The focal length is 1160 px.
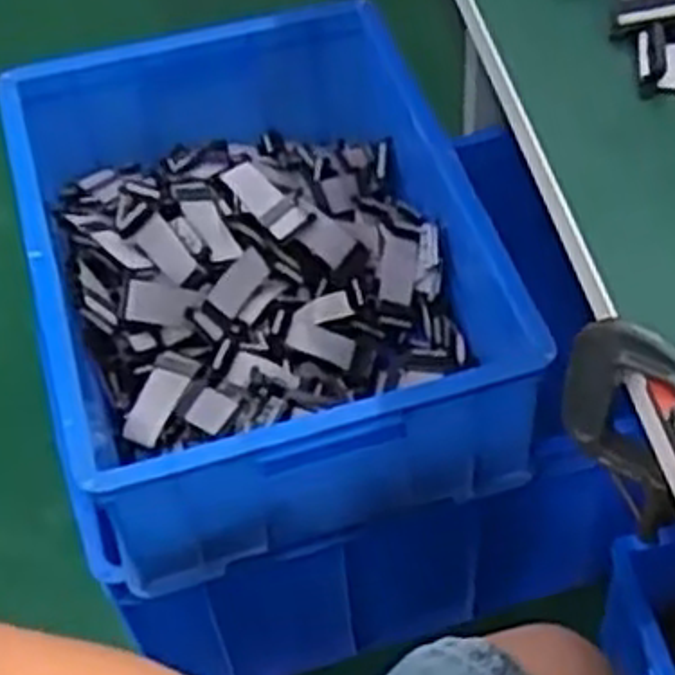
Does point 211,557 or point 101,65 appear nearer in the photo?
point 211,557

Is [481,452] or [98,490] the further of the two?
[481,452]

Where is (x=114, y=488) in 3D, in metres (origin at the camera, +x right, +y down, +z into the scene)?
(-0.152, 0.104, 0.798)

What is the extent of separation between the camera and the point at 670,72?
55.9 cm

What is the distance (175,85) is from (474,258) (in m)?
0.332

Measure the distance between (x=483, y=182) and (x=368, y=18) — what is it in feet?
0.685

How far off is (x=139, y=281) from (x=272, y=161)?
199 mm

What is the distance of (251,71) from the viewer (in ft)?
3.658

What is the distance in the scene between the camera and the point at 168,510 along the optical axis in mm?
841

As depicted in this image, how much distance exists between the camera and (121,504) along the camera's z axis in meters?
0.815

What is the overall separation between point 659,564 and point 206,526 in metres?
0.418

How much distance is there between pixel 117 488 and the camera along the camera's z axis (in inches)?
31.44

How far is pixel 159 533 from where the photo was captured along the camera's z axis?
88.0cm

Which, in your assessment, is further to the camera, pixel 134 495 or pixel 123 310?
pixel 123 310

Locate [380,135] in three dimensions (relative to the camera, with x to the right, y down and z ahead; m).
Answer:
(0.043, -0.199, 1.155)

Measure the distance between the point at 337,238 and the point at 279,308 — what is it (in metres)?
0.091

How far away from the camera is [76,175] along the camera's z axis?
1.153 m

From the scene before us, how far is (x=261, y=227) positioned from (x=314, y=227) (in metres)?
0.046

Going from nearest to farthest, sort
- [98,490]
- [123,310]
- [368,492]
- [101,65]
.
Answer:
1. [98,490]
2. [368,492]
3. [123,310]
4. [101,65]

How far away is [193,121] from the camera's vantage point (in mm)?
1136

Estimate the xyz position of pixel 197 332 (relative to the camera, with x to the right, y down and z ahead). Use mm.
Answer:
(-118, -4, 992)

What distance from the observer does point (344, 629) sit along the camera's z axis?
1122 mm

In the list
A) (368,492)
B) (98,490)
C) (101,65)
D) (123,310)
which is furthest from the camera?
(101,65)
